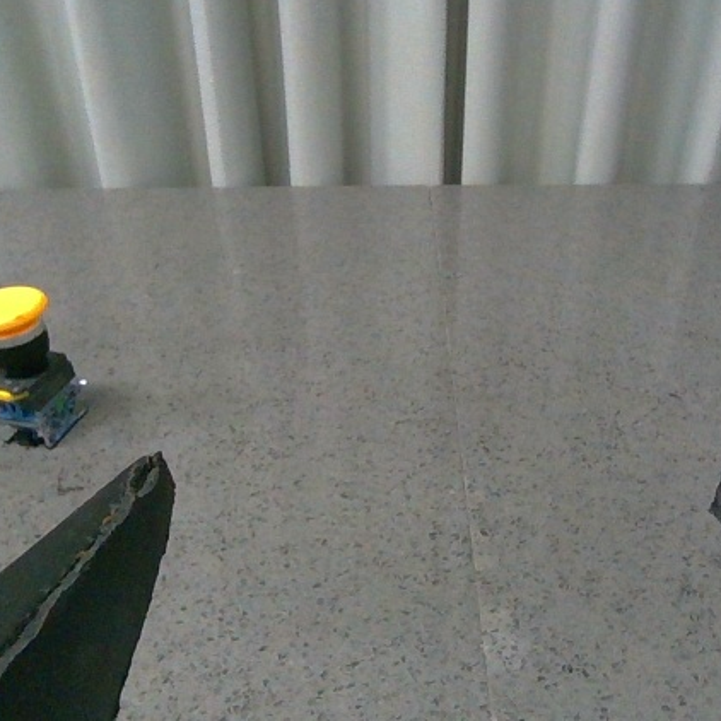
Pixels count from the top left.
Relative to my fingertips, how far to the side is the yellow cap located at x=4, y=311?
18.3cm to the left

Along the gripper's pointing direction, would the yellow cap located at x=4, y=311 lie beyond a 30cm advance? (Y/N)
N

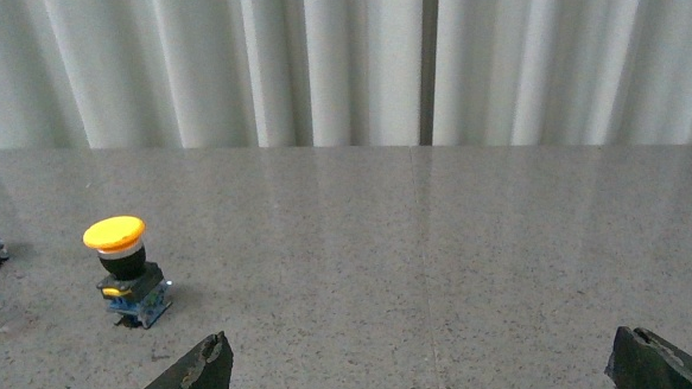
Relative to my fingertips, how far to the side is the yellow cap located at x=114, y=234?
18.2cm to the left

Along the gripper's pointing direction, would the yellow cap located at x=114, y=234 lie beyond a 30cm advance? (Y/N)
N

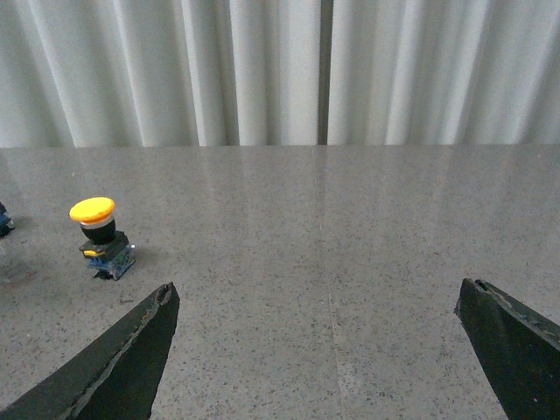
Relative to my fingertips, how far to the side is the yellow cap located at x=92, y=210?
18.2cm to the left

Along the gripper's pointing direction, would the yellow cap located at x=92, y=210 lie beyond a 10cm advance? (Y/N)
Y

